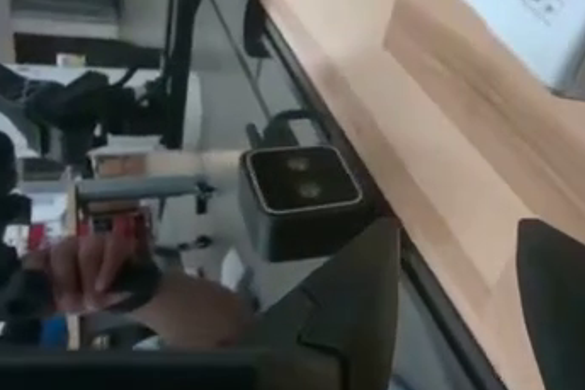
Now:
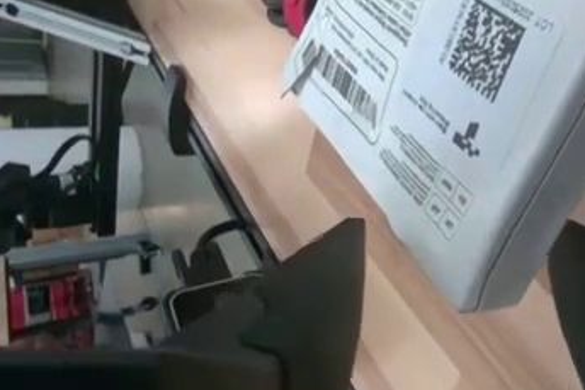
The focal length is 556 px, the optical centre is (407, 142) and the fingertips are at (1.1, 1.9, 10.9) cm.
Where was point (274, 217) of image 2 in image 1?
[349, 101]
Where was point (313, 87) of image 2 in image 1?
out of view
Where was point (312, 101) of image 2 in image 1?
out of view
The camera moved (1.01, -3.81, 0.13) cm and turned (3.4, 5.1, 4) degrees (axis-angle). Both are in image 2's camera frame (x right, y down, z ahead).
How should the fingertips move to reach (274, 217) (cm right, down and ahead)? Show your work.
In image 1: (349, 101)
Lens distortion: small
Without the rotation = (349, 101) rotated by (-3.4, -5.1, -4) degrees = (297, 140)
Parallax in y = 140 − 217 = -77 px
Pixels from centre = 140 − 142 = -2 px
Depth = (focal length × move down − pixels from centre × move ahead) / parallax = (556 × (-3.81) − (-2) × 0.13) / (-77) = (-2118.36 − (-0.26)) / (-77) = -2118.1 / (-77) = 27.5 cm
Right of the camera = (x − centre x) × depth / focal length = (274 − 407) × 27.5 / 556 = -6.6 cm
Down from the camera = (y − centre y) × depth / focal length = (217 − 142) × 27.5 / 556 = 3.7 cm
From the fingertips = (right, down, depth) − fingertips = (-6.6, 3.7, 27.5) − (1.1, 1.9, 10.9) = (-7.7, 1.8, 16.6) cm
Would the fingertips close on that exact spot? no
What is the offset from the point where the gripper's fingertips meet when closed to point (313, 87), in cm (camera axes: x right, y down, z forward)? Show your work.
In image 1: out of view, so can't triangulate
Depth ≈ 13.3 cm
Right of the camera = (x − centre x) × depth / focal length = (313 − 407) × 13.3 / 556 = -2.2 cm
Down from the camera = (y − centre y) × depth / focal length = (87 − 142) × 13.3 / 556 = -1.3 cm
From the fingertips = (right, down, depth) − fingertips = (-2.2, -1.3, 13.3) − (1.1, 1.9, 10.9) = (-3.3, -3.2, 2.4) cm
Would the fingertips close on that exact spot? no
